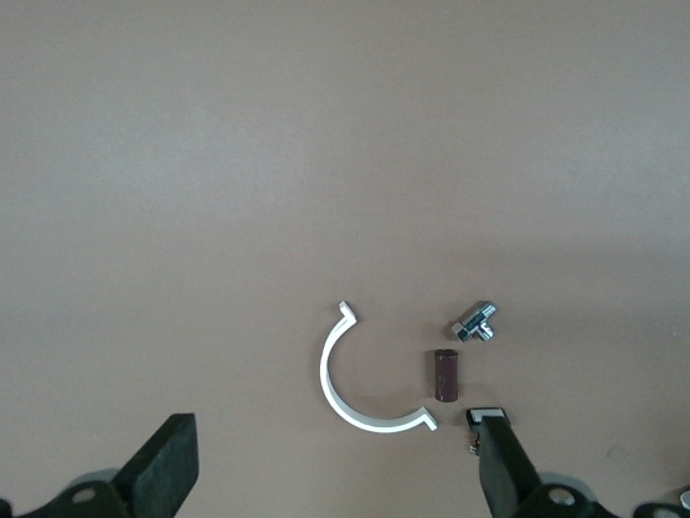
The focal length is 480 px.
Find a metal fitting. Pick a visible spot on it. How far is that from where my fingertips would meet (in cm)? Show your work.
Where the fingertips would meet: at (338, 443), depth: about 16.4 cm
Metal fitting: at (473, 324), depth: about 59.7 cm
Ahead = object depth - fingertip depth = 59.7 - 16.4 = 43.3 cm
Right of the fingertips: about 14.0 cm
Down from the fingertips: about 1.7 cm
Total distance = sqrt(ahead^2 + right^2 + down^2) = sqrt(43.3^2 + 14.0^2 + 1.7^2) = 45.5 cm
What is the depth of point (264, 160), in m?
0.587
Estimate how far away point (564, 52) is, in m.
0.576
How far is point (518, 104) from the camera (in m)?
0.583
